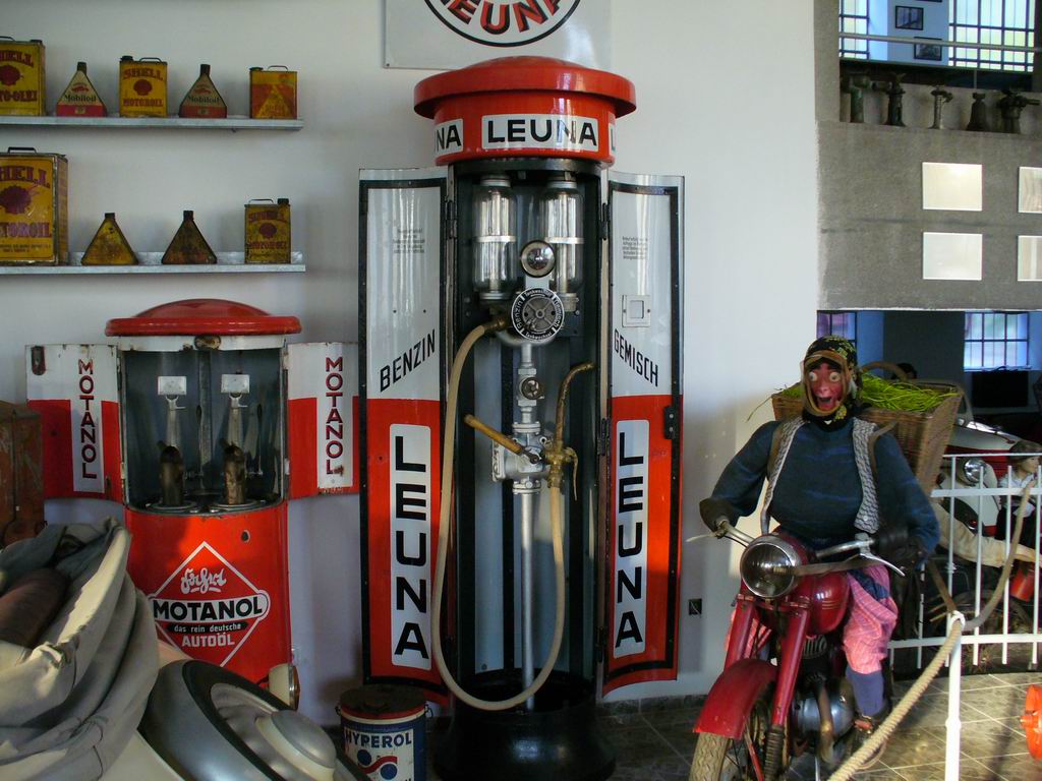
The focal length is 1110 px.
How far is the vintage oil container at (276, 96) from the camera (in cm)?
356.7
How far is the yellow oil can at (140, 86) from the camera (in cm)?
347.8
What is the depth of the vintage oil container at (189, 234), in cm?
354.5
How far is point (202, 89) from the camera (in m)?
3.479
